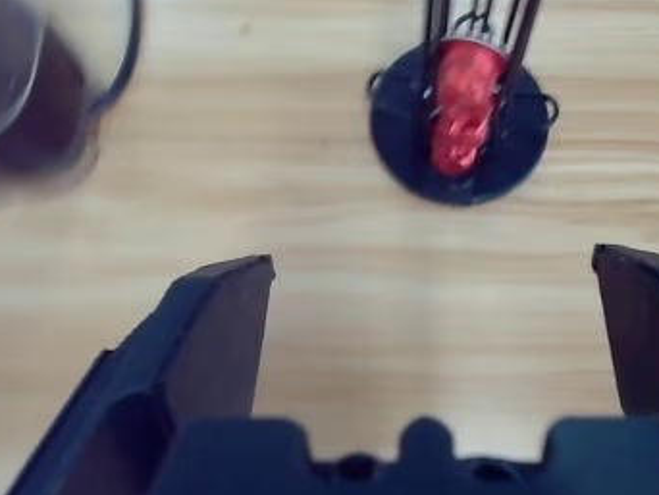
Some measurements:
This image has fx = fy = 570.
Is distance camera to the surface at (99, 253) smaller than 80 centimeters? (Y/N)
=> Y
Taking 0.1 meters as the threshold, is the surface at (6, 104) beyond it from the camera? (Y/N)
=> Y
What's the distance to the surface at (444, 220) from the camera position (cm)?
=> approximately 34.1 centimeters
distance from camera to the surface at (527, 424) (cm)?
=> approximately 30.0 centimeters
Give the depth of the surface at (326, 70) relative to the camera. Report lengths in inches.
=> approximately 14.9 inches
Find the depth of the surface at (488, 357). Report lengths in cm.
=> approximately 31.3 centimeters
